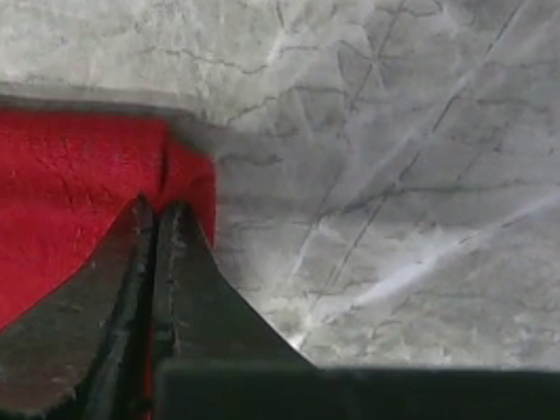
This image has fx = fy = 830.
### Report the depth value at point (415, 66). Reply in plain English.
Its depth is about 12.5cm.

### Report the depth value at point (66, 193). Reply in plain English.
Its depth is about 15.5cm.

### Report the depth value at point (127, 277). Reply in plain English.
Its depth is about 10.5cm.

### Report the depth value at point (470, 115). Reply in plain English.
Its depth is about 13.0cm.

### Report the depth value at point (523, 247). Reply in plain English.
Its depth is about 14.8cm.

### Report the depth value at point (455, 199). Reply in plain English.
Its depth is about 14.3cm.

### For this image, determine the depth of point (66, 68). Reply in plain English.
Looks like 13.8cm.

